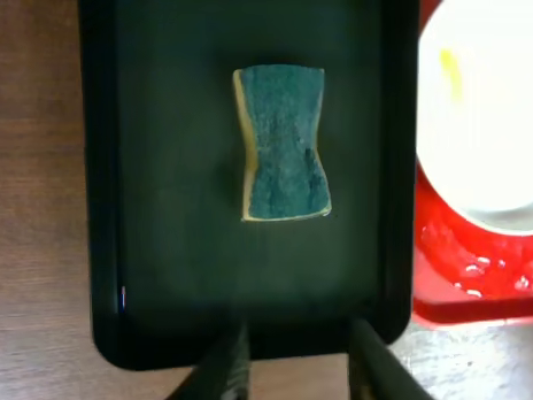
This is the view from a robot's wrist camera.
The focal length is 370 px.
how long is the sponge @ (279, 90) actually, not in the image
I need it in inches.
3.6 in
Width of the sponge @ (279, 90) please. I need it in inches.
1.7 in
